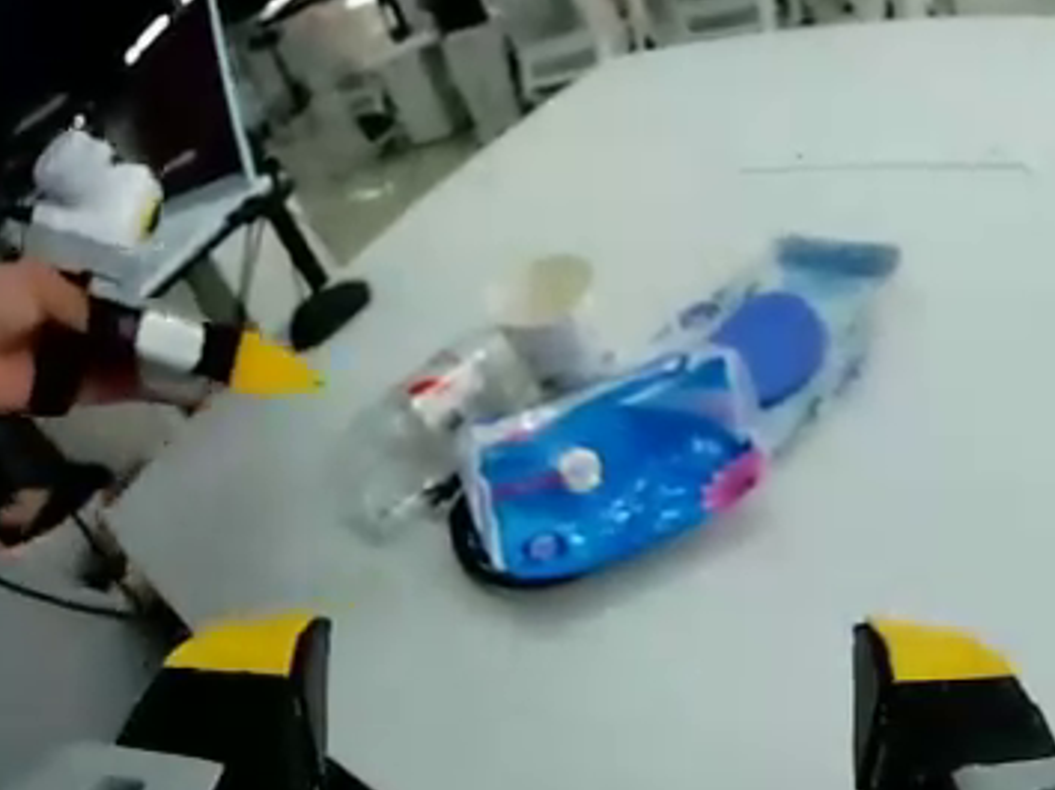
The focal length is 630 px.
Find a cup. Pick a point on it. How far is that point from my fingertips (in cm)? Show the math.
Where the fingertips would meet: pixel (626, 584), depth ≈ 12.8 cm
Cup: pixel (540, 344), depth ≈ 33.3 cm
Ahead = object depth - fingertip depth = 33.3 - 12.8 = 20.5 cm
Right of the fingertips ≈ -2.9 cm
Down from the fingertips ≈ -4.6 cm
Straight-line distance = sqrt(ahead^2 + right^2 + down^2) = sqrt(20.5^2 + (-2.9)^2 + (-4.6)^2) = 21.2 cm
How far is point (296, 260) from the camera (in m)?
0.815
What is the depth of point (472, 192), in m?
0.794
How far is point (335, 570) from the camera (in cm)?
33.6
